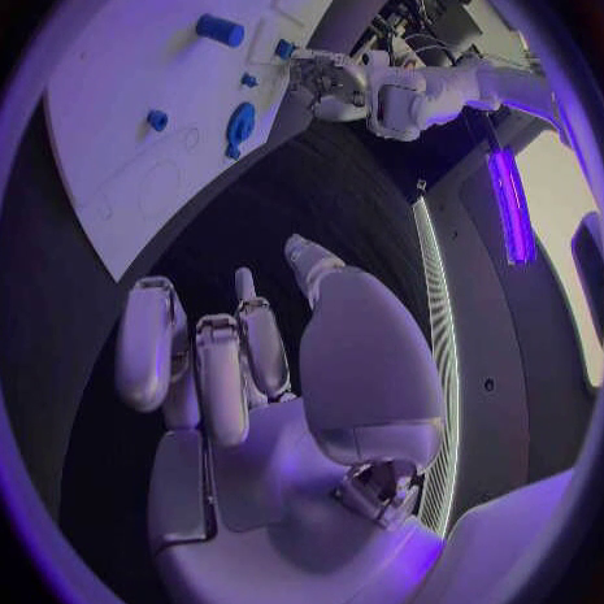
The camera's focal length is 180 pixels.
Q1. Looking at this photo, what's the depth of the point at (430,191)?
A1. 2.00 m.

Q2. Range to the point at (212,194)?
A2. 0.31 m.

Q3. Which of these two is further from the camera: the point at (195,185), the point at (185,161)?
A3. The point at (195,185).

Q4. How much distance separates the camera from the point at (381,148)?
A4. 1.89 m.

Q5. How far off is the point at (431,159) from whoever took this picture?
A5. 1.76 m.

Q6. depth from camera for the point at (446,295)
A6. 1.32 m.

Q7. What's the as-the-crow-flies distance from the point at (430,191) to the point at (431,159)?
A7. 0.39 m.

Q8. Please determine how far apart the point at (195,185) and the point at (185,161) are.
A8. 0.06 m.

